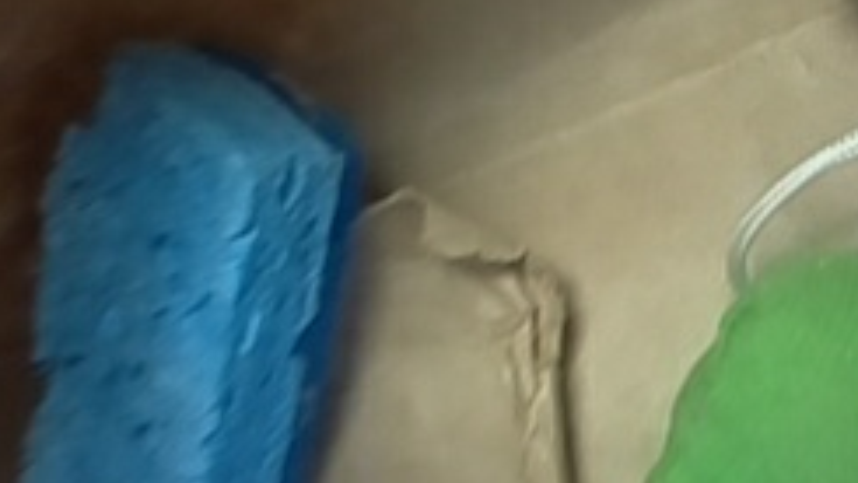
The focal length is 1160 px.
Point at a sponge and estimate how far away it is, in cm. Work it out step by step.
Pixel: (201, 201)
Endpoints: (37, 359), (321, 404)
Size in the image = sqrt((321 - 37)**2 + (404 - 359)**2) = 288 px
Real size ~ 3.2 cm
Distance = focal length * real size / size in the image = 1160 * 3.2 / 288 = 12.9 cm
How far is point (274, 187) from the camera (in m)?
0.126
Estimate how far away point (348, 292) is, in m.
0.148
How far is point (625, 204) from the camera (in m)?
0.145
